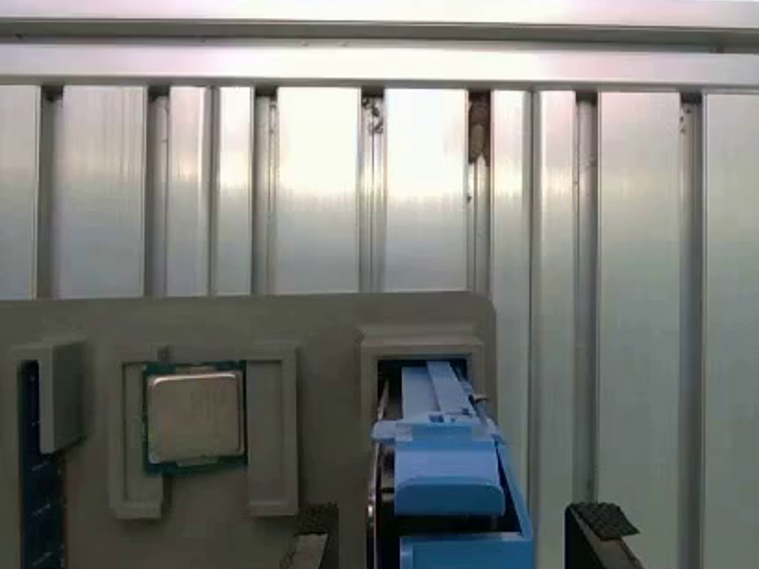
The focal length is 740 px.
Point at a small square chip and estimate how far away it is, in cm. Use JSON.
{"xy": [193, 403], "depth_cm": 25.2}
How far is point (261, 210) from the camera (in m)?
0.28
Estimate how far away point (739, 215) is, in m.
0.28
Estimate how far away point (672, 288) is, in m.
0.28
